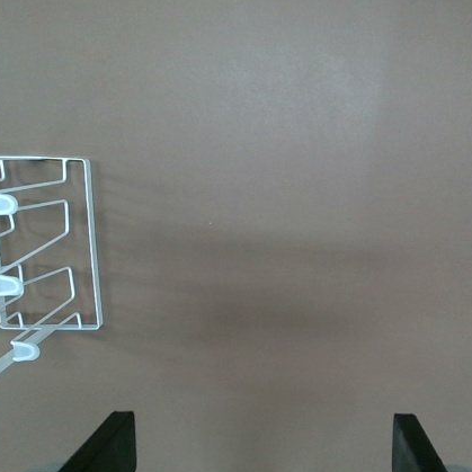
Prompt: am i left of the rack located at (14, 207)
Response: no

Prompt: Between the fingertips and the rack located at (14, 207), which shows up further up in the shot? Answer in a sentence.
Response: The rack located at (14, 207) is further up in the shot.

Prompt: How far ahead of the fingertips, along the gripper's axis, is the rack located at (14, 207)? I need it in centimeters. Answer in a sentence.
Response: To be level with the rack located at (14, 207), the gripper must still advance 25.0cm.

